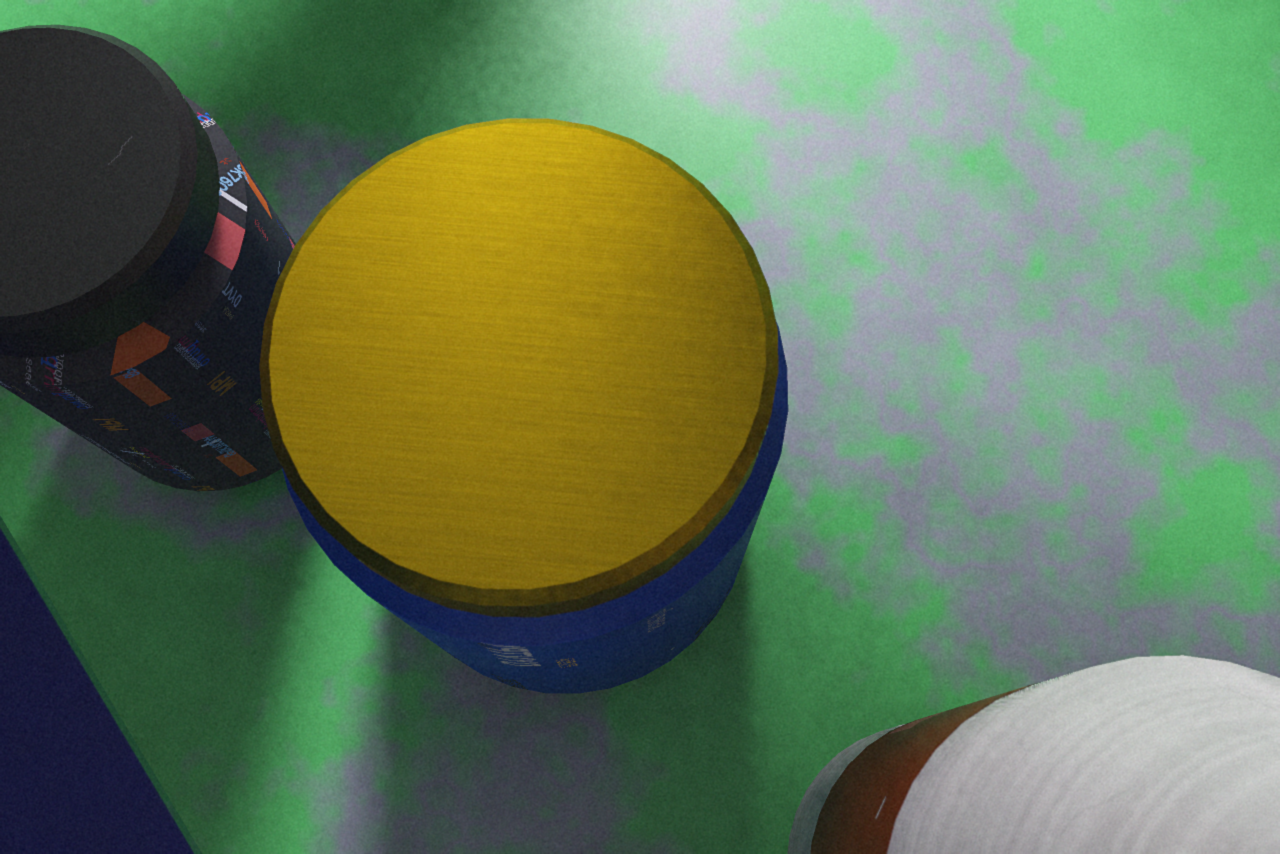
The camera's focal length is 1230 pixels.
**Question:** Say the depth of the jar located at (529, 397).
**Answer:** Around 0.176 meters.

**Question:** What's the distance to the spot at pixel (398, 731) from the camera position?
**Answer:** It's about 0.272 meters away.

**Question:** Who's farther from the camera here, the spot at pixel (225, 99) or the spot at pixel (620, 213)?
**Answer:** The more distant is the spot at pixel (225, 99).

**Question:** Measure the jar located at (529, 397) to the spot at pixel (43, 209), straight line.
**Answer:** Close to 0.088 meters.

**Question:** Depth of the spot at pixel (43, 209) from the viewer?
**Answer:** About 0.198 meters.

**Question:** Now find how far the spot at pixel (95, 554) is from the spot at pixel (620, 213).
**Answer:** The distance is about 0.170 meters.

